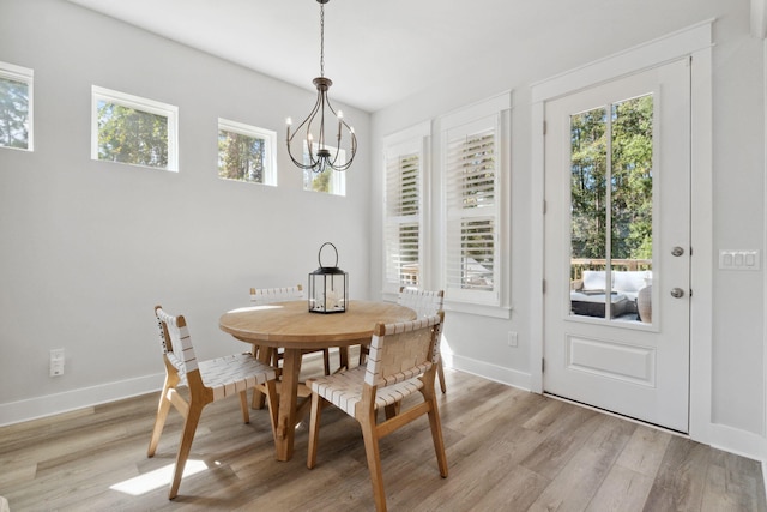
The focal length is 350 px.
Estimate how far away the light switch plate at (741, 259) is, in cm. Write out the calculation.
Opposite edges: (718, 260), (760, 260)
True span ≈ 23.2 cm
Span in pixels = 760 - 718 = 42 px
Depth = focal length · true span / span in pixels = 350 · 23.2 / 42 = 193.3 cm
